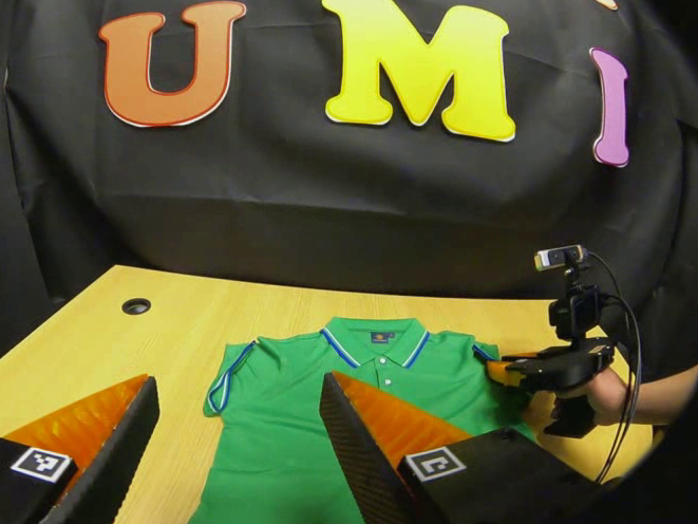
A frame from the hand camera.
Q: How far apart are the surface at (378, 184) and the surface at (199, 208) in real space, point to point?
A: 32.1 cm.
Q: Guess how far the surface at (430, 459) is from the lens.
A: 8.0 cm.
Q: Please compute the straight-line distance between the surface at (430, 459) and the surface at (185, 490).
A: 28.4 cm.
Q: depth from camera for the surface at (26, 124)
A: 39.5 cm.
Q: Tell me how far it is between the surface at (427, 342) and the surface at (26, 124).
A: 89.5 cm.
